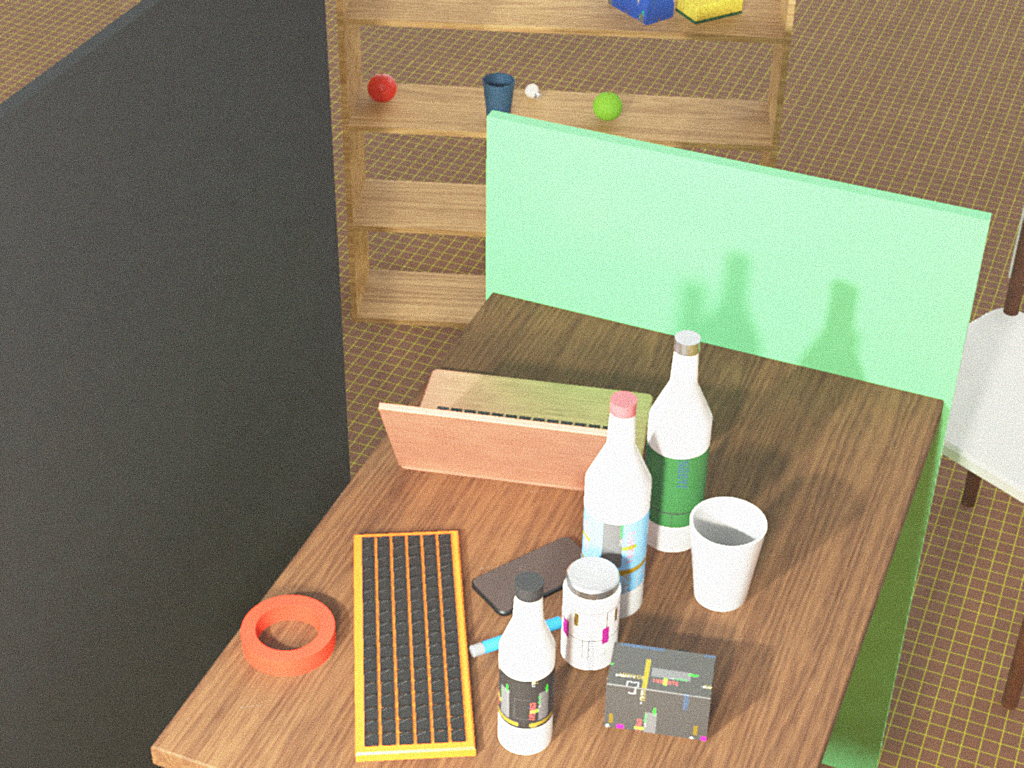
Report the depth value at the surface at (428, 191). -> I'd estimate 3.93 m.
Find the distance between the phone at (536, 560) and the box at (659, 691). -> I get 0.31 m.
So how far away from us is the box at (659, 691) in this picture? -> It's about 1.92 m away.
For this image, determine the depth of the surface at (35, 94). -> Depth: 1.90 m.
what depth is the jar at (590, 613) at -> Maybe 1.97 m.
